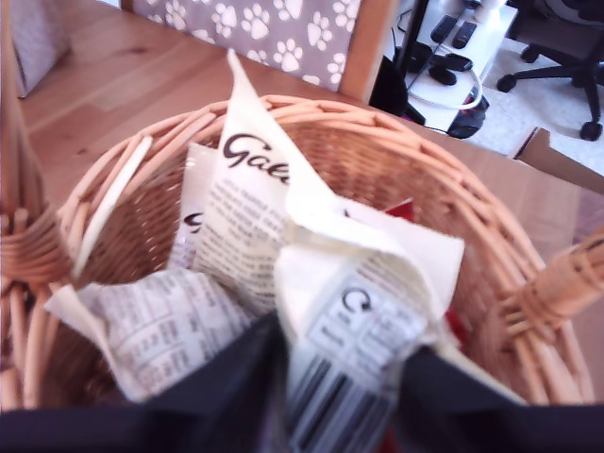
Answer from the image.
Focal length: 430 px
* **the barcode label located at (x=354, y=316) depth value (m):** 0.09
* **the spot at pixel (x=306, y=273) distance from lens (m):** 0.10
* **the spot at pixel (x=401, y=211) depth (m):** 0.21
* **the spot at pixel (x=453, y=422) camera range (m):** 0.07
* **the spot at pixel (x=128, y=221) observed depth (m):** 0.17
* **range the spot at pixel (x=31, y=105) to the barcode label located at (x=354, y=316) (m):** 0.40
